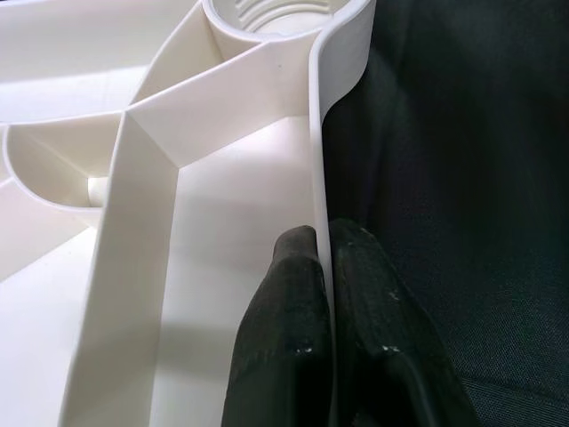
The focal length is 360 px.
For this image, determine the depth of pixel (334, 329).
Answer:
70mm.
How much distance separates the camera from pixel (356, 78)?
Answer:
137mm.
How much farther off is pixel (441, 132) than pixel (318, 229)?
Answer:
47mm.
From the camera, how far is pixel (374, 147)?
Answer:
128mm.
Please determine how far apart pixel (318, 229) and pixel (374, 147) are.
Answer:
61mm.
